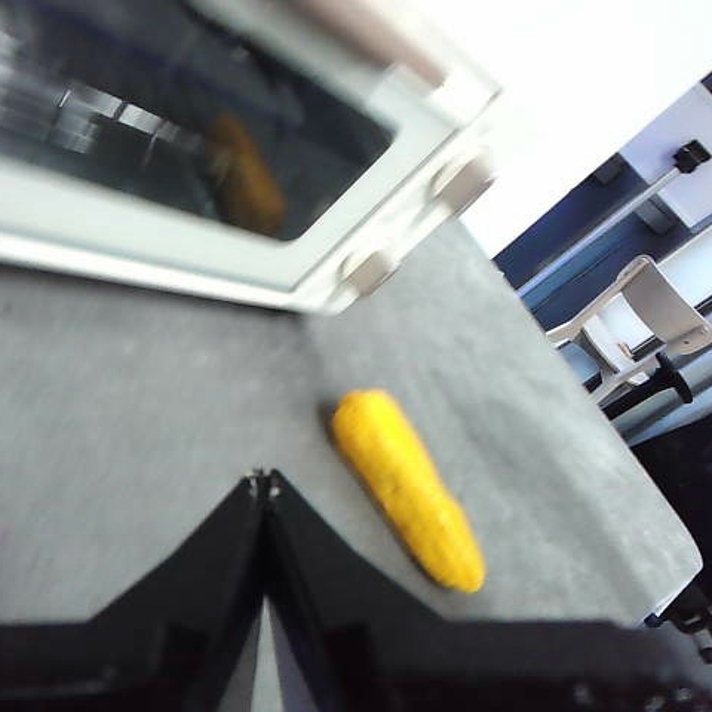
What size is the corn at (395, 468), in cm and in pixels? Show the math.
Actual span ≈ 13.7 cm
Endpoints: (348, 393), (474, 591)
Apparent span = √((474 − 348)² + (591 − 393)²) = 235 px
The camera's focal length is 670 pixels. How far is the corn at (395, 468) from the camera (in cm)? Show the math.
Distance = focal length × actual span ÷ apparent span = 670 × 13.7 ÷ 235 = 39.1 cm
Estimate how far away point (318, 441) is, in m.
0.41
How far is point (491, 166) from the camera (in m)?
0.37
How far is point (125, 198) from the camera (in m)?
0.30
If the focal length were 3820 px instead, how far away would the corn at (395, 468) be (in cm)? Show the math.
Distance = focal length × actual span ÷ apparent span = 3820 × 13.7 ÷ 235 = 222.7 cm
